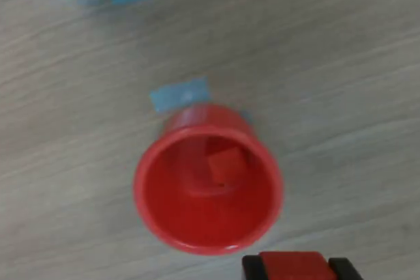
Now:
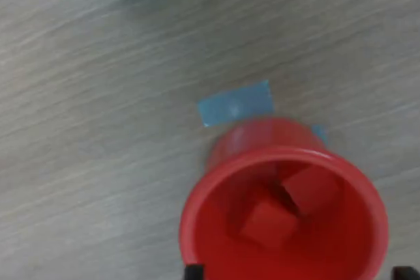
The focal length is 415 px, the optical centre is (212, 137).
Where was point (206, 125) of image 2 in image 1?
[157, 110]
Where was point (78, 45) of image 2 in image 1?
[54, 46]
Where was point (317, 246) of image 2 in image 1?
[238, 203]
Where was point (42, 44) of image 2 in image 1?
[26, 45]
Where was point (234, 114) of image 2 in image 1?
[178, 102]
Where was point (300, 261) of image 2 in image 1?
[226, 214]
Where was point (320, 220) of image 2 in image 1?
[243, 184]
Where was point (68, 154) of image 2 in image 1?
[47, 132]
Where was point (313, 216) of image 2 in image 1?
[239, 181]
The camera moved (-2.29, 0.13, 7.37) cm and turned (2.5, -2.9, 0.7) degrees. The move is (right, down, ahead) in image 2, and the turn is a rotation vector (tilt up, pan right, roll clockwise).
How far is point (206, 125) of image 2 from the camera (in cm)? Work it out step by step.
Same point in image 1: (157, 110)
Lens distortion: small
Without the rotation = (157, 110) rotated by (-2.5, 2.9, -0.7) degrees = (178, 129)
Disparity in x = 178 - 206 = -28 px
Pixels from centre = 178 - 212 = -34 px
Depth = (focal length × move right - pixels from centre × move ahead) / disparity = (415 × (-2.29) - (-34) × 7.37) / (-28) = (-950.35 - (-250.58)) / (-28) = -699.77 / (-28) = 25.0 cm
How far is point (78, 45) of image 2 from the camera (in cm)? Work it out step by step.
Same point in image 1: (54, 46)
Lens distortion: small
Without the rotation = (54, 46) rotated by (-2.5, 2.9, -0.7) degrees = (78, 68)
Disparity in y = 68 - 45 = 23 px
Pixels from centre = 68 - 137 = -69 px
Depth = (focal length × move down - pixels from centre × move ahead) / disparity = (415 × 0.13 - (-69) × 7.37) / 23 = (53.95 - (-508.53)) / 23 = 562.48 / 23 = 24.5 cm
